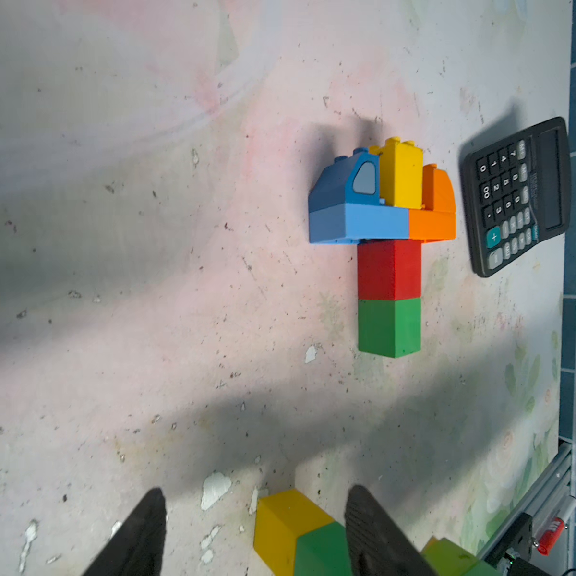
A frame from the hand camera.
> For alignment with the calculator, how should the TCP move sideways and vertically in the tool frame?
right: 10.4 inches and up: 2.1 inches
> Give me the in-plane correction for aiming the gripper at the yellow brick at pixel column 399, row 154.
right: 3.7 inches and up: 3.0 inches
> How far is the calculator in front of your fingers, counting only the direction they point?
roughly 11.3 inches
